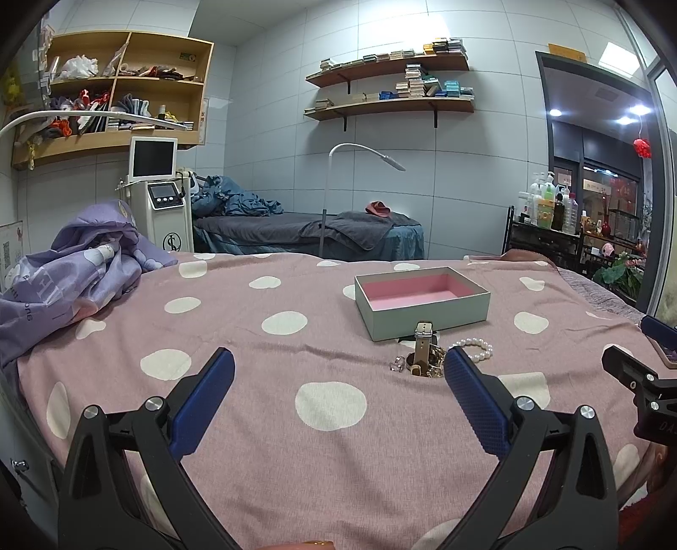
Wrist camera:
Operator: Please tell me the depth of pixel (191,356) as seen from the camera. I need it in centimeters. Roughly is fine. Digits only.
Robot: 28
Operator: Depth estimate for pixel (284,126), please. I need it in centimeters. Roughly is fine. Digits only.
Robot: 204
Operator: does pixel (318,412) exceed 34 centimetres in distance from the camera
Answer yes or no.
Robot: no
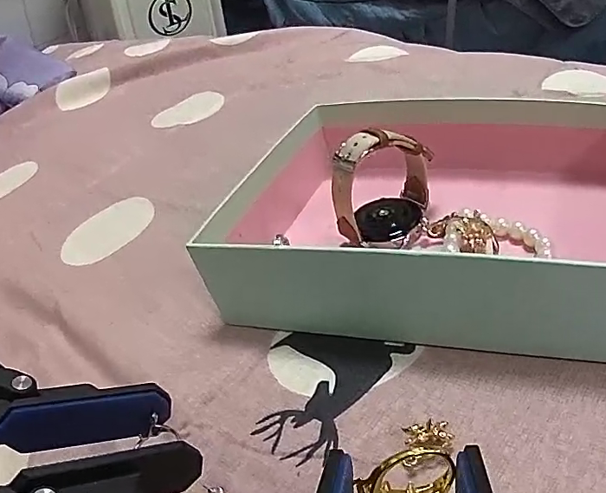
Operator: Please tell me the depth of pixel (544,71) as seen from the camera. I need it in centimeters. Roughly is fine. Digits only.
Robot: 42
Operator: Depth estimate for pixel (531,200), please. I need it in centimeters. Roughly is fine. Digits only.
Robot: 27
Operator: does pixel (384,433) exceed 10 centimetres in distance from the camera
Answer yes or no.
Robot: yes
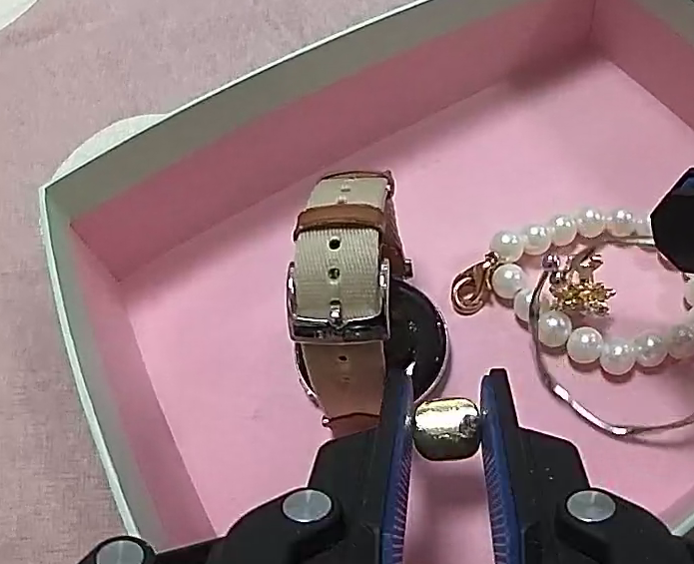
Operator: Please tell me the depth of pixel (162,312) as seen from the camera. I need it in centimeters. Roughly is fine. Digits only.
Robot: 18
Operator: Depth estimate for pixel (9,282), please. I need it in centimeters. Roughly is fine. Digits only.
Robot: 19
Operator: does pixel (44,31) exceed 60 centimetres in distance from the camera
Answer yes or no.
Robot: no
